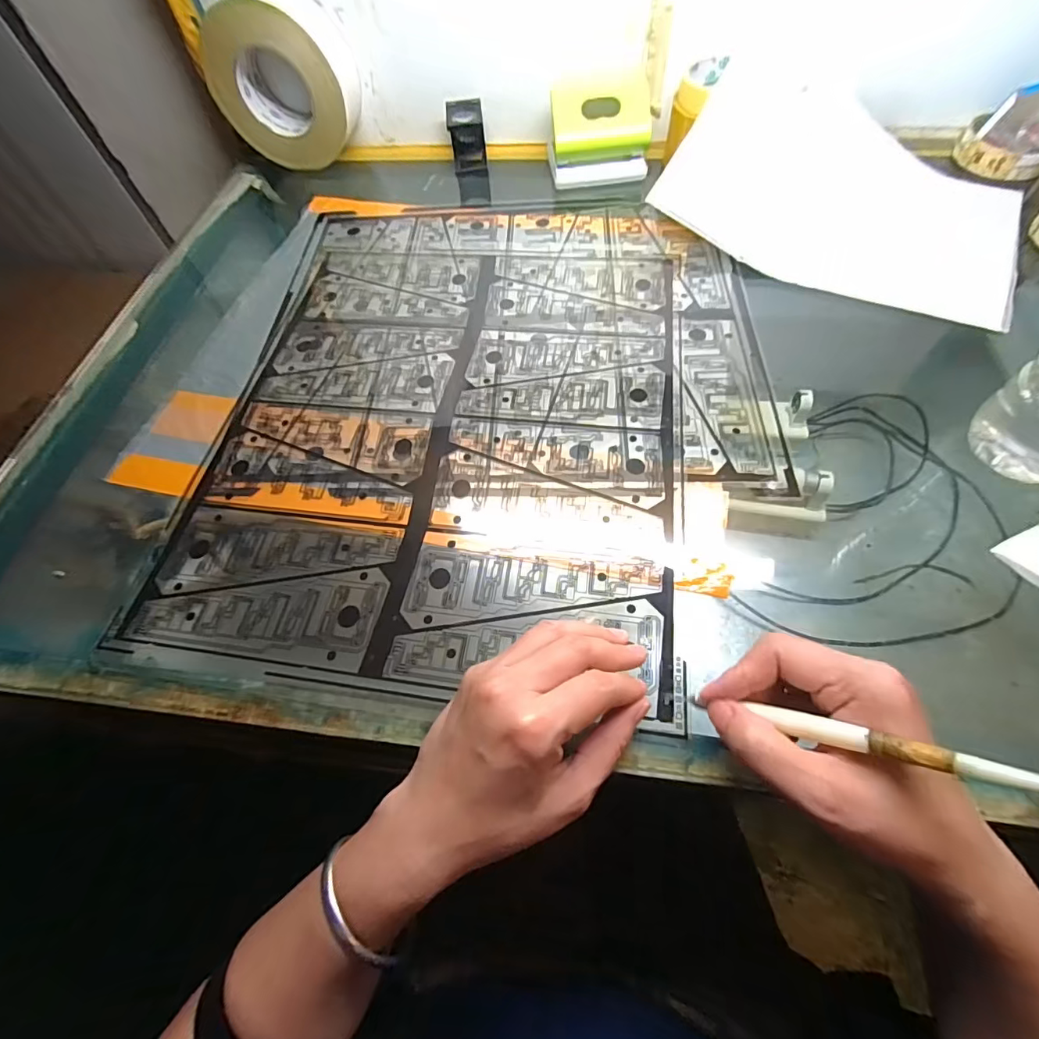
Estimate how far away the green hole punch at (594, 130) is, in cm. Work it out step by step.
Endpoints: (600, 72), (600, 186)
Physical size ≈ 11.6 cm
Apparent size = 186 − 72 = 114 px
Focal length ≈ 480 px
Depth = focal length × physical size ÷ apparent size = 480 × 11.6 ÷ 114 = 48.8 cm
